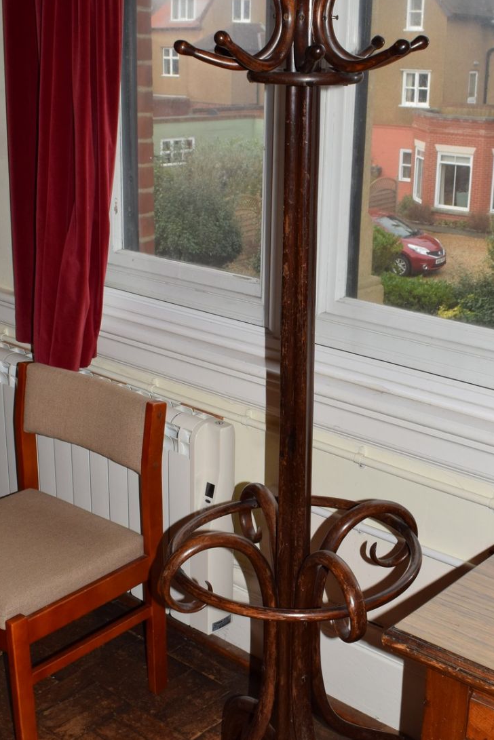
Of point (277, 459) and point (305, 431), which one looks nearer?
point (305, 431)

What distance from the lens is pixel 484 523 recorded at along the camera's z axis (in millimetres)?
2118

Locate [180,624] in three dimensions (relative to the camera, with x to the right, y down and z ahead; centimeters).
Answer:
(-18, 71, 281)

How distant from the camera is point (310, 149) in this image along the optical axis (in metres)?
1.69

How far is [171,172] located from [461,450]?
1129mm

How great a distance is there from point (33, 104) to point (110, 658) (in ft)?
4.94

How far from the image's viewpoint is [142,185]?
2798 mm

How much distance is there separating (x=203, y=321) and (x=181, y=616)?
81 cm

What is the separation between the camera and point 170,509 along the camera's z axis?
2558 mm

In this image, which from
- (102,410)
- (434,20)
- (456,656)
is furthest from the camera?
(102,410)

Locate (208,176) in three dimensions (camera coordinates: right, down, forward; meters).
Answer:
(-0.10, -0.50, 2.62)

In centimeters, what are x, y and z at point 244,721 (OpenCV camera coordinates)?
(-1, 78, 225)

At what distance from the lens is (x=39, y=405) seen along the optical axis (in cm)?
262

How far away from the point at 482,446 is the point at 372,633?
60 centimetres

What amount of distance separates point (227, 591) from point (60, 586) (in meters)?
0.53

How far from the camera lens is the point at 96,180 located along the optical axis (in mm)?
2538

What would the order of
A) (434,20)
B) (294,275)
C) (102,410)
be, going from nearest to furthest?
(294,275) < (434,20) < (102,410)

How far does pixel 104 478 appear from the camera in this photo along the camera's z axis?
2669mm

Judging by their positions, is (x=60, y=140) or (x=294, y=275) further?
(x=60, y=140)

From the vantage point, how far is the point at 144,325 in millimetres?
2735

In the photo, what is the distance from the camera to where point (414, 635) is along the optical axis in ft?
4.88

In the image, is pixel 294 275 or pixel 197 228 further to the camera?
pixel 197 228

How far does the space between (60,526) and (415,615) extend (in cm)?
119
